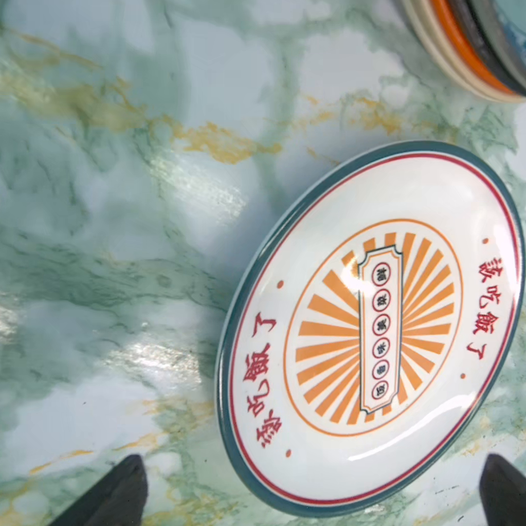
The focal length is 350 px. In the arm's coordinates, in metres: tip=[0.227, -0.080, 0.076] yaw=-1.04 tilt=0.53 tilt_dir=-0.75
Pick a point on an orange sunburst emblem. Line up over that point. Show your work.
Orange sunburst emblem: pixel (377, 312)
Where the gripper would land: (243, 376)
Gap right in the image ≈ 0.072 m
Gap up in the image ≈ 0.008 m
Image right, in the arm's axes = (cos(yaw), sin(yaw)) = (cos(-1.04), sin(-1.04)) = (0.506, -0.862)
Image up, in the arm's axes = (-sin(yaw), cos(yaw)) = (0.862, 0.506)
Move = gap right · image right + gap up · image up = 0.072 · (0.506, -0.862) + 0.008 · (0.862, 0.506) = (0.043, -0.058) m
Goal = tip + move = (0.227, -0.080) + (0.043, -0.058) = (0.270, -0.138) m
Length of the move = √(0.043² + (-0.058)²) = 0.072 m
Lined up before moving (within 0.02 m)? 0.072 ≥ 0.02, so no
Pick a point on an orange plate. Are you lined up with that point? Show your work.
Orange plate: pixel (452, 30)
Where the gripper would land: (243, 376)
Gap right in the image ≈ 0.069 m
Gap up in the image ≈ 0.114 m
Image right, in the arm's axes = (cos(yaw), sin(yaw)) = (cos(-1.04), sin(-1.04)) = (0.506, -0.862)
Image up, in the arm's axes = (-sin(yaw), cos(yaw)) = (0.862, 0.506)
Move = gap right · image right + gap up · image up = 0.069 · (0.506, -0.862) + 0.114 · (0.862, 0.506) = (0.133, -0.002) m
Goal = tip + move = (0.227, -0.080) + (0.133, -0.002) = (0.360, -0.082) m
Length of the move = √(0.133² + (-0.002)²) = 0.133 m
Lined up (within 0.02 m)? 0.133 ≥ 0.02, so no
